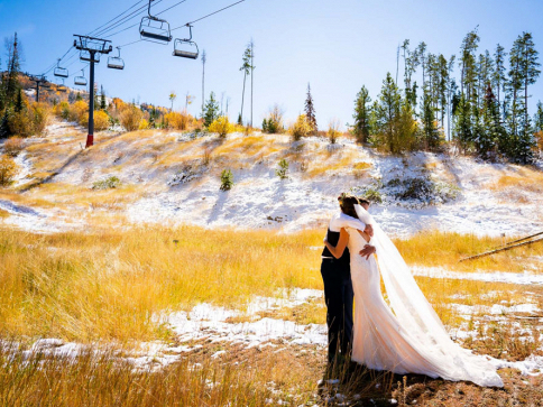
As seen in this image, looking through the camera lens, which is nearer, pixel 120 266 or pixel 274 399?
pixel 274 399

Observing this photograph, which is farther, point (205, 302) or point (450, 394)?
point (205, 302)

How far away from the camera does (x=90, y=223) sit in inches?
735

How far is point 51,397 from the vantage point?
7.92 feet

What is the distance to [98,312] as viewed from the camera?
198 inches

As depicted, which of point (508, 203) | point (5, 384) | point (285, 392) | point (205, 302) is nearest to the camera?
point (5, 384)

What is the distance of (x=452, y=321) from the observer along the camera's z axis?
5.29m

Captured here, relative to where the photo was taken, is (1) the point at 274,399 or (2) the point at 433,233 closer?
(1) the point at 274,399

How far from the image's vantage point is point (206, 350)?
14.5ft

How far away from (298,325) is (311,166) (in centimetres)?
2336

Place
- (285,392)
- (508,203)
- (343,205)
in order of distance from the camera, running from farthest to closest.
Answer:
(508,203) → (343,205) → (285,392)

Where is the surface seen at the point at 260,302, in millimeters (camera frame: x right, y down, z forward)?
(-196, 1917, 6630)

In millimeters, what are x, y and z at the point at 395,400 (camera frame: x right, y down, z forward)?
(1157, 1835, 3114)

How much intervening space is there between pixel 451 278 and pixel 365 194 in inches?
557

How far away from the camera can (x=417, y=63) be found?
51.7 m

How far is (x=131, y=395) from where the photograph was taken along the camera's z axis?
8.45 feet

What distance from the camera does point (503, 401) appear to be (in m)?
3.06

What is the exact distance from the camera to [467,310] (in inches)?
239

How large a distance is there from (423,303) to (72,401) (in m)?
3.32

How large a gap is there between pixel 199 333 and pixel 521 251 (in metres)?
13.8

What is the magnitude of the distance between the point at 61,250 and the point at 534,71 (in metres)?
55.0

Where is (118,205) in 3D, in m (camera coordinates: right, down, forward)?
(-10.92, 0.15, 24.92)

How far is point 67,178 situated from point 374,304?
115ft
